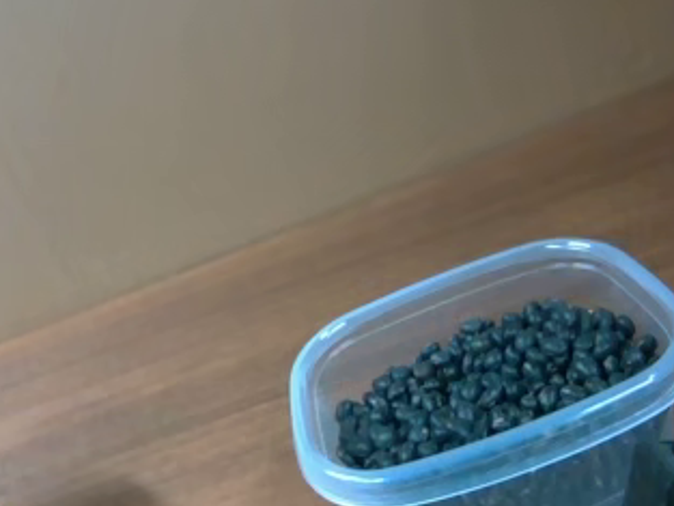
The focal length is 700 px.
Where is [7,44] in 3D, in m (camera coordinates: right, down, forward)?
(-0.262, -0.166, 0.535)

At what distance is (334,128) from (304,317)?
18.7cm

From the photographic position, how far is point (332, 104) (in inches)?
23.44

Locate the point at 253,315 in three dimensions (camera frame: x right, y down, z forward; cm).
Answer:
(-6.4, 4.7, 53.2)

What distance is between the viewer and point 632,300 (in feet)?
0.993

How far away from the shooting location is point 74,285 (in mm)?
641

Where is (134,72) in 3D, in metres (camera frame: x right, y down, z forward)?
(-0.166, -0.149, 0.559)

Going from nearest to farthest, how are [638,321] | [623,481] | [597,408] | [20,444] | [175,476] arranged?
[597,408]
[623,481]
[638,321]
[175,476]
[20,444]

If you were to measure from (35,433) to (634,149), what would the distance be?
1.615 feet

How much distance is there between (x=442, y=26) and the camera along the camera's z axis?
1.892ft

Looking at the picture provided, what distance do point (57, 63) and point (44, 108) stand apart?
0.040 metres

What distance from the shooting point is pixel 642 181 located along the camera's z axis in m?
0.498

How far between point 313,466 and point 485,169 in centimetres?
39.6

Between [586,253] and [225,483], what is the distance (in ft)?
0.737

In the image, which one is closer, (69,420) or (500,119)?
(69,420)

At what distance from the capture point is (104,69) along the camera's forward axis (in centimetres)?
55.5

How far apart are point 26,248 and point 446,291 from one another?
0.432m

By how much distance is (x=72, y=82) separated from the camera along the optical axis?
0.556m

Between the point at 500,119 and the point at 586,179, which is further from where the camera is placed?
the point at 500,119

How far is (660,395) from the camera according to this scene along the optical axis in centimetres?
24.5

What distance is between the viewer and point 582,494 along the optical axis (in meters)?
0.268

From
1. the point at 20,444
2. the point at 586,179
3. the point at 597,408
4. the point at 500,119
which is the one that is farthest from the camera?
the point at 500,119

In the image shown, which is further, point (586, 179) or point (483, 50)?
point (483, 50)
